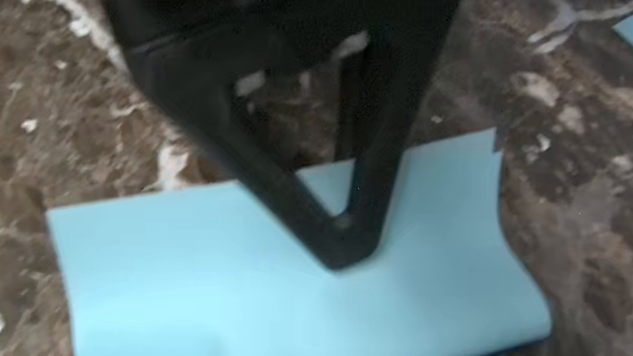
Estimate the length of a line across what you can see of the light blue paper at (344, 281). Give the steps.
Physical span ~ 12.3 cm
Opposite edges: (72, 331), (510, 252)
Span in pixels = sqrt((510 - 72)**2 + (331 - 252)**2) = 445 px
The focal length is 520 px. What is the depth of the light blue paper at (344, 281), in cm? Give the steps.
Distance = focal length * physical span / span in pixels = 520 * 12.3 / 445 = 14.4 cm
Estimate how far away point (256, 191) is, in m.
0.114
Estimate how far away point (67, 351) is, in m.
0.135
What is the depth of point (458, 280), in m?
0.146
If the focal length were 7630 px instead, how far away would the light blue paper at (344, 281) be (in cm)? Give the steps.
Distance = focal length * physical span / span in pixels = 7630 * 12.3 / 445 = 210.9 cm
